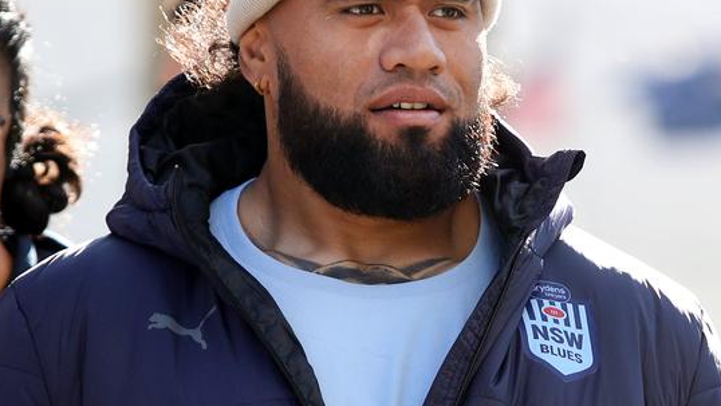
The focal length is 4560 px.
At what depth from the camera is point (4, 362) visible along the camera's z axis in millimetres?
5502

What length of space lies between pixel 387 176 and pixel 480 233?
10.3 inches

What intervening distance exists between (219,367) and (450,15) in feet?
2.56

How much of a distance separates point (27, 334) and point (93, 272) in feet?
0.46

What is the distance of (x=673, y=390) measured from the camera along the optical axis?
5656 mm

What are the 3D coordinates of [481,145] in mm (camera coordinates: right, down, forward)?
(157, -75, 5907)

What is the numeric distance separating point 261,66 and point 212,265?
77 cm

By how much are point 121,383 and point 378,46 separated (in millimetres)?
670

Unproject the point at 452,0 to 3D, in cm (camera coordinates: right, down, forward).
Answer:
(12, -26, 594)

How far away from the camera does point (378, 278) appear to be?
19.2 feet

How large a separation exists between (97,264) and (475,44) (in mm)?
627

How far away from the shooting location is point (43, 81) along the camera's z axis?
326 inches

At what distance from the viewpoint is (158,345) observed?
544 cm

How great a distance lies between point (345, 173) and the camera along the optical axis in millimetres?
5834

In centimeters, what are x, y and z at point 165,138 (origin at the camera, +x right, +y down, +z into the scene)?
(-27, -9, 626)

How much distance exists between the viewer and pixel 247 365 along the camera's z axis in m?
5.40

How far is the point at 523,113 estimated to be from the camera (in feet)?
185

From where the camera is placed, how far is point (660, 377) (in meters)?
5.64
